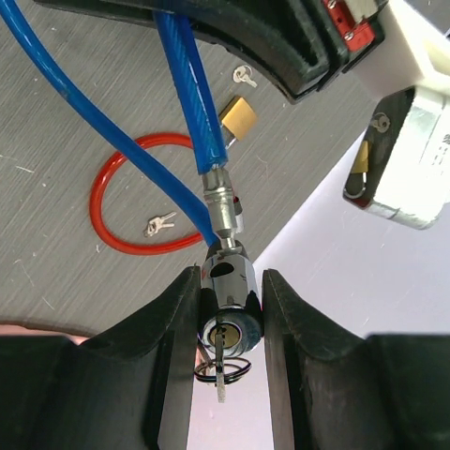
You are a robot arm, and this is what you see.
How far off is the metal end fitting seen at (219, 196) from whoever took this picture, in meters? Close to 0.139 m.
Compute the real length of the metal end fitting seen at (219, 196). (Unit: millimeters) Around 32 mm, longest side.
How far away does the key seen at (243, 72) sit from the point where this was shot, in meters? I'd estimate 0.445 m.
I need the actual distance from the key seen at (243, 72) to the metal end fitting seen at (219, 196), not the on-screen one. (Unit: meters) That's roughly 0.354 m.
